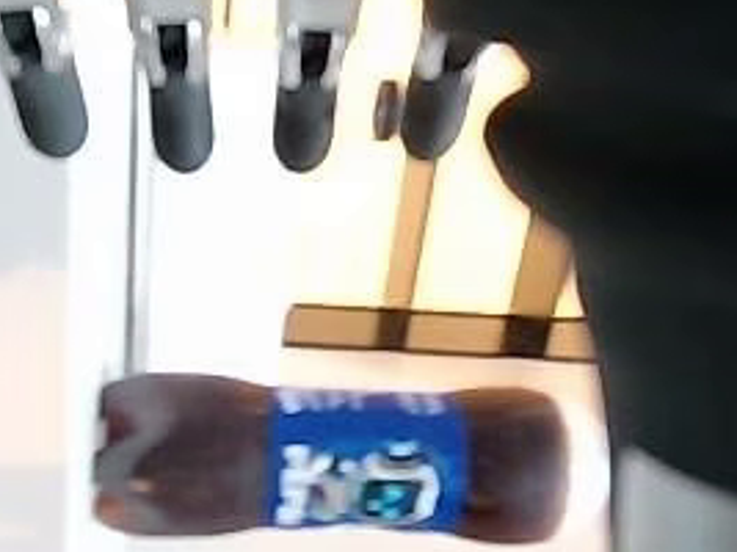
In terms of distance to the camera, between the spot at (183, 440) and the spot at (454, 6) the larger belongs to the spot at (183, 440).
The picture puts the spot at (470, 514) at a depth of 33.3cm.
Seen from the camera, the spot at (517, 517) lies at a depth of 33.7cm.
Seen from the camera, the spot at (663, 382) lies at a depth of 6.4cm.
In this image, the depth of the spot at (545, 473) is roughly 33.9cm.
